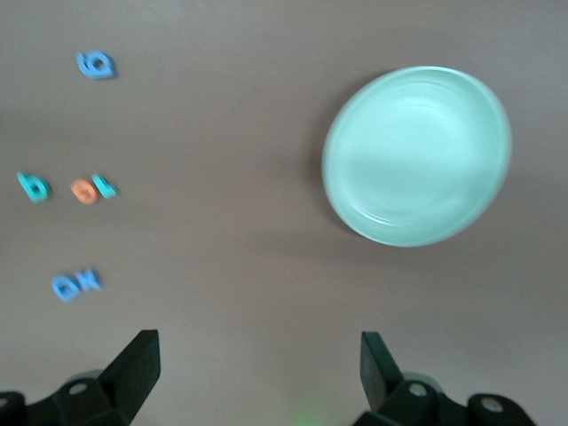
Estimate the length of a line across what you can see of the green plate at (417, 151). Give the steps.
True size ≈ 19.8 cm
Opposite edges: (416, 67), (416, 245)
Size in the image = 245 - 67 = 178 px
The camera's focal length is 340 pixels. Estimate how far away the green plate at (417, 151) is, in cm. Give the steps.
Depth = focal length * true size / size in the image = 340 * 19.8 / 178 = 37.8 cm
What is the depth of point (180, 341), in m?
0.493
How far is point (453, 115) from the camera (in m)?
0.370
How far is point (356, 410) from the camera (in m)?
0.542
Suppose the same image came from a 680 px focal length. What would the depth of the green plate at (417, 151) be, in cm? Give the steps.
Depth = focal length * true size / size in the image = 680 * 19.8 / 178 = 75.6 cm
